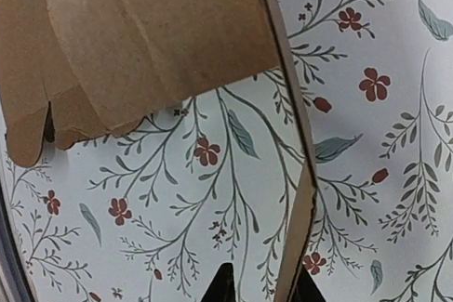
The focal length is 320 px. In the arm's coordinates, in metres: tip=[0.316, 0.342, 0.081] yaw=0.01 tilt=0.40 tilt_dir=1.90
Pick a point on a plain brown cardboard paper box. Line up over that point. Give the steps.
Plain brown cardboard paper box: pixel (164, 14)
Where the gripper would land: (278, 202)
Gap right in the image ≈ -0.021 m
Gap up in the image ≈ 0.079 m
Image right, in the arm's axes = (cos(yaw), sin(yaw)) = (cos(0.01), sin(0.01)) = (1.000, 0.010)
Image up, in the arm's axes = (-sin(yaw), cos(yaw)) = (-0.010, 1.000)
Move = gap right * image right + gap up * image up = -0.021 * (1.000, 0.010) + 0.079 * (-0.010, 1.000) = (-0.022, 0.079) m
Target = tip + move = (0.316, 0.342) + (-0.022, 0.079) = (0.294, 0.421) m
Length of the move = sqrt((-0.022)^2 + 0.079^2) = 0.082 m
Already lined up (within 0.02 m)? 0.082 >= 0.02, so no
